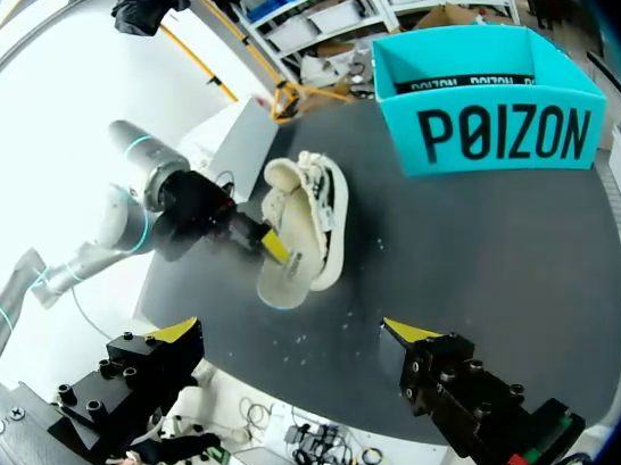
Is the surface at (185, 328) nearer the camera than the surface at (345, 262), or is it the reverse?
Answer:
surface at (185, 328)
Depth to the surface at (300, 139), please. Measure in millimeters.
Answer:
601
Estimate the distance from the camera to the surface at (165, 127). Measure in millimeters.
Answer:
1476
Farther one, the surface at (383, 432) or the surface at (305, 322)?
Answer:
surface at (305, 322)
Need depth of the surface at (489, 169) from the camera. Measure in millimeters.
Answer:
302
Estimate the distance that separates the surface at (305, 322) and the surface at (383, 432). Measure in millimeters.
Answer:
204
